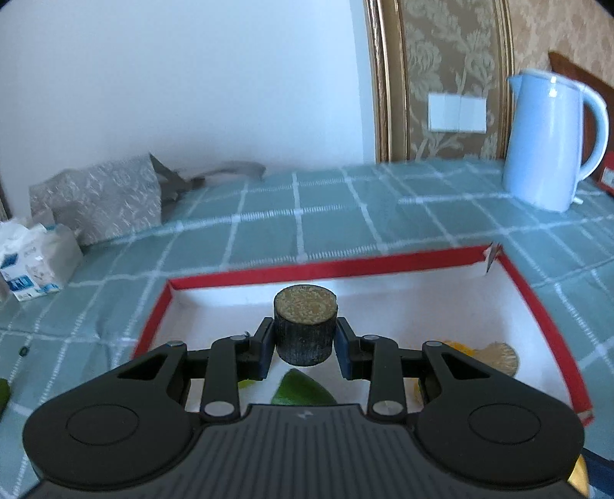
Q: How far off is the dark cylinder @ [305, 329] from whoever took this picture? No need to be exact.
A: 5 in
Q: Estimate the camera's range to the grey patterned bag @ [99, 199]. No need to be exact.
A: 15 in
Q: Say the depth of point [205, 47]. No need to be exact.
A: 20 in
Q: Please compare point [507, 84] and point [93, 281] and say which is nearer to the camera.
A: point [93, 281]
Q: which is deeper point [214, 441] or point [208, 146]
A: point [208, 146]
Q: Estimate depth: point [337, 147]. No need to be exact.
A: 27 in
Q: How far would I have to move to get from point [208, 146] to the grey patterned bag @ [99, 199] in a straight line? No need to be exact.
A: 13 in
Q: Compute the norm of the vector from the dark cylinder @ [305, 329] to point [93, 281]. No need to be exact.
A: 14 in
